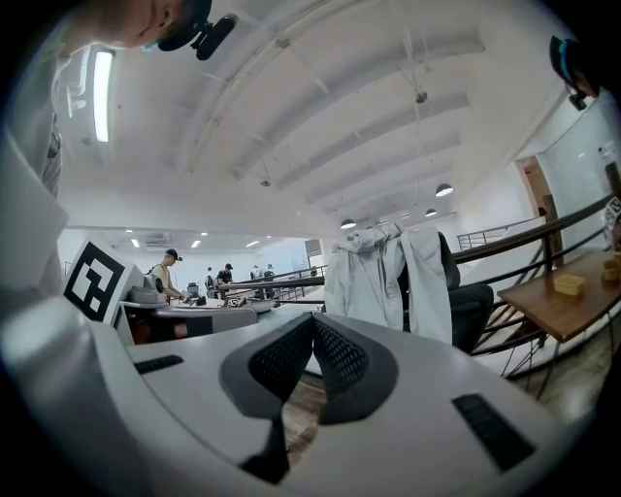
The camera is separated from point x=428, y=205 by 5666 mm.
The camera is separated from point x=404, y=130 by 2711 mm.
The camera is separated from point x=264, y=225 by 4686 mm.
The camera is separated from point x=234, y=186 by 3832 mm.
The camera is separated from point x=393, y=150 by 3465 mm.
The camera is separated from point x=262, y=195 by 4615 mm.
